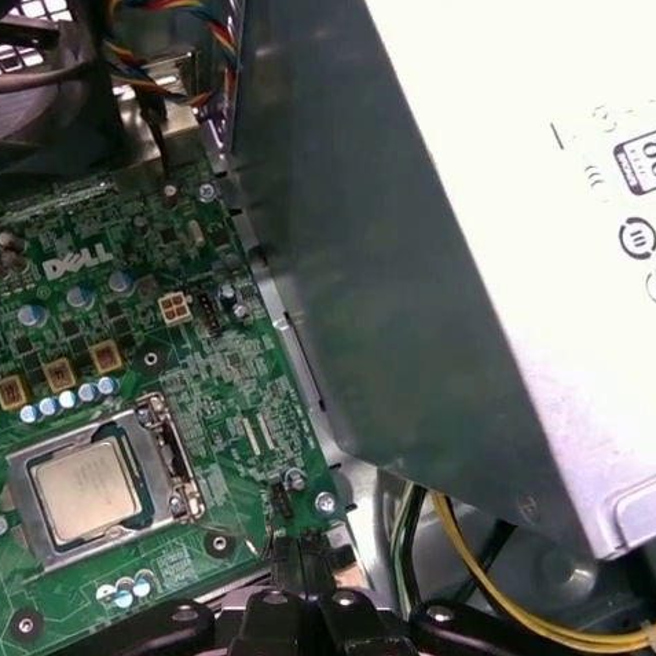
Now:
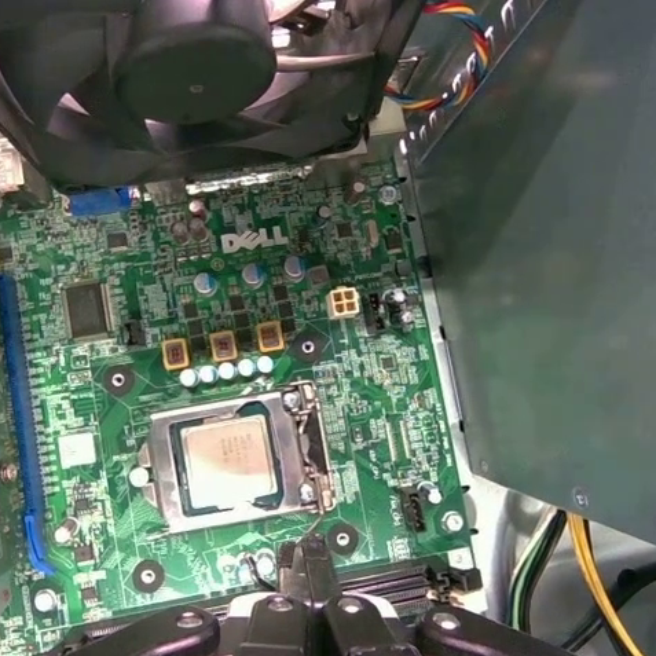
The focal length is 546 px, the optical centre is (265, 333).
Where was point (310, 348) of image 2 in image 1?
[153, 360]
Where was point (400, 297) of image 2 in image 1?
[230, 293]
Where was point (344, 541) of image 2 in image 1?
[221, 544]
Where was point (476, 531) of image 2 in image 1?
[354, 506]
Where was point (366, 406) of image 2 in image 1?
[220, 406]
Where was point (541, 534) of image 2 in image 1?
[407, 498]
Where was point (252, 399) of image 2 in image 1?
[105, 421]
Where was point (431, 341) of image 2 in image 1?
[275, 329]
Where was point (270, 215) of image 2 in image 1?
[90, 233]
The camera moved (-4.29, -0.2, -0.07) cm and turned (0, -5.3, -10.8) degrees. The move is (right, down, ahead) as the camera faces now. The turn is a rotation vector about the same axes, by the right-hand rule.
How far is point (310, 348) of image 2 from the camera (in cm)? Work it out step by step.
In image 1: (153, 360)
Lens distortion: small
With the camera's turn undone = (153, 360) rotated by (0, 5.3, 10.8) degrees = (201, 343)
Disparity in x = 201 - 310 = -109 px
Pixels from centre = 201 - 265 = -64 px
Depth = (focal length * move right - pixels from centre * move ahead) / disparity = (546 * (-4.29) - (-64) * (-0.07)) / (-109) = (-2342.34 - 4.48) / (-109) = -2346.82 / (-109) = 21.5 cm
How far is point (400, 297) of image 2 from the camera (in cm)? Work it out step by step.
In image 1: (230, 293)
Lens distortion: small
With the camera's turn undone = (230, 293) rotated by (0, 5.3, 10.8) degrees = (288, 292)
Disparity in x = 288 - 400 = -112 px
Pixels from centre = 288 - 265 = 23 px
Depth = (focal length * move right - pixels from centre * move ahead) / disparity = (546 * (-4.29) - 23 * (-0.07)) / (-112) = (-2342.34 - (-1.61)) / (-112) = -2340.73 / (-112) = 20.9 cm
